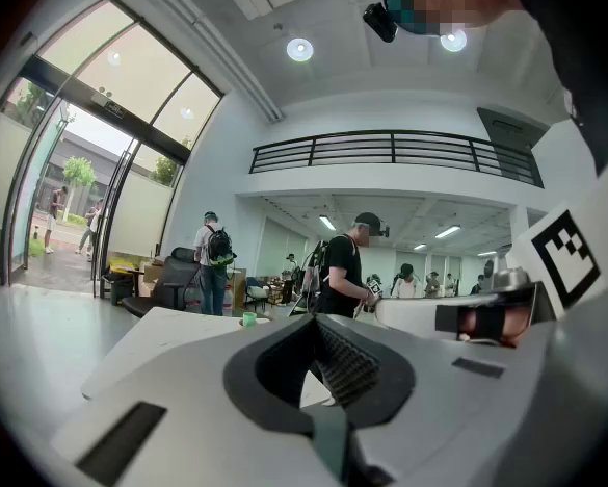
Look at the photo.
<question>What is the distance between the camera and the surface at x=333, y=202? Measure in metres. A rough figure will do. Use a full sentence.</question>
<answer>From the lens, the surface at x=333, y=202 is about 3.3 m away.</answer>
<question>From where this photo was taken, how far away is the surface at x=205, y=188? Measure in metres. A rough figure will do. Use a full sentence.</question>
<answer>The surface at x=205, y=188 has a depth from the camera of 2.6 m.</answer>
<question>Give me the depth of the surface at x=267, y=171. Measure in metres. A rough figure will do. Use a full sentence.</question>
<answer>The camera sees the surface at x=267, y=171 at a depth of 3.0 m.</answer>
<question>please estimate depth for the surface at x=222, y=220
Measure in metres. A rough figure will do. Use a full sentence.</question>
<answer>From the viewpoint of this photo, the surface at x=222, y=220 is 3.1 m away.</answer>
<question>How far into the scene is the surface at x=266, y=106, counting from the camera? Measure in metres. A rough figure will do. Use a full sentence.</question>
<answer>Relative to the camera, the surface at x=266, y=106 sits at a depth of 3.2 m.</answer>
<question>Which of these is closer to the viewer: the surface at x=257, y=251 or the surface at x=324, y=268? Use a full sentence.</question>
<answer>Weighing the surface at x=257, y=251 against the surface at x=324, y=268 for camera distance, the nearer is the surface at x=324, y=268.</answer>
